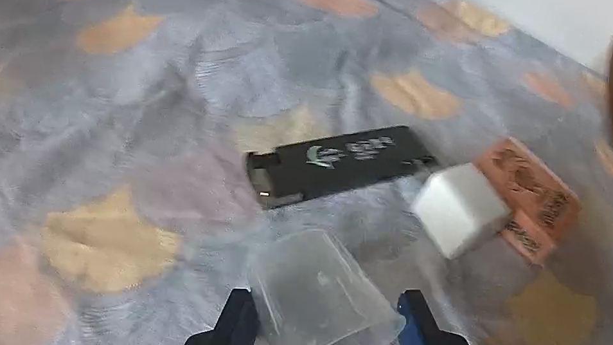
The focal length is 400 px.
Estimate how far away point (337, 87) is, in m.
0.21
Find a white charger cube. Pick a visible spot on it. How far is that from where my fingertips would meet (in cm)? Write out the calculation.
Where the fingertips would meet: pixel (321, 301), depth ≈ 13.1 cm
White charger cube: pixel (457, 205), depth ≈ 14.4 cm
Ahead = object depth - fingertip depth = 14.4 - 13.1 = 1.3 cm
Right of the fingertips ≈ 5.2 cm
Down from the fingertips ≈ -3.2 cm
Total distance = √(ahead² + right² + down²) = √(1.3² + 5.2² + (-3.2)²) = 6.2 cm
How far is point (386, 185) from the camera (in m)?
0.17
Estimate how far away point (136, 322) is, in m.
0.11
